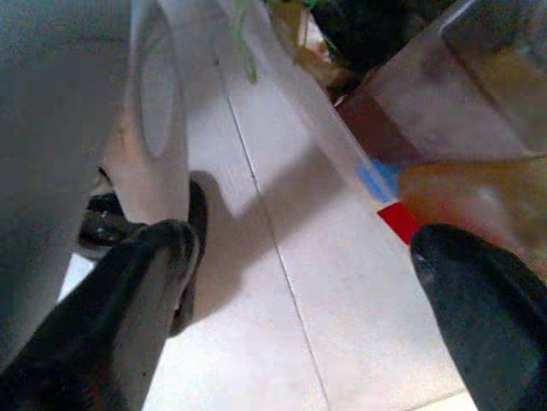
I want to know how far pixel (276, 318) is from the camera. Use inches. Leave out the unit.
21.0

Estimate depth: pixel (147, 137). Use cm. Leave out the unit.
18.5

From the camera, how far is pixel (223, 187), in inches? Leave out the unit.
20.7

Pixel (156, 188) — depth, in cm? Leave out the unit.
20.9

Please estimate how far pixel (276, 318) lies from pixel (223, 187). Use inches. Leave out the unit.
8.5

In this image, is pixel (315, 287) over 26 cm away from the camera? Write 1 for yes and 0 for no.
1

